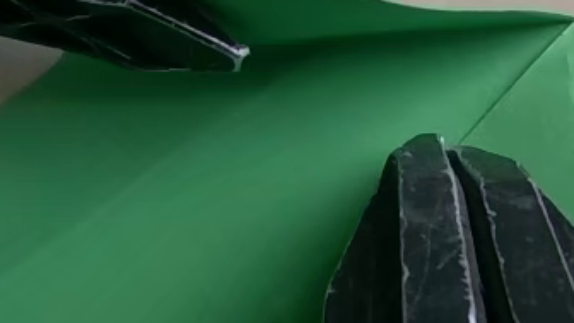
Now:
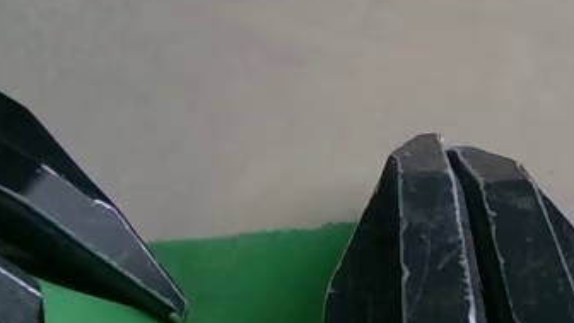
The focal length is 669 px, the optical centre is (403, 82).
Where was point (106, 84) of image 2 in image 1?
out of view
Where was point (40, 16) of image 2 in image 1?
out of view
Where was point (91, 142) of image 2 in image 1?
out of view
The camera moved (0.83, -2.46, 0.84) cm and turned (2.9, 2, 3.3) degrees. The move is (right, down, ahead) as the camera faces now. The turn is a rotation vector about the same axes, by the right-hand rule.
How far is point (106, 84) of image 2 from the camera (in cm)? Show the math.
Match in image 1: out of view, so can't triangulate
Depth ≈ 14.0 cm
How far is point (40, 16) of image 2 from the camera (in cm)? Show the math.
Match in image 1: out of view, so can't triangulate
Depth ≈ 15.6 cm
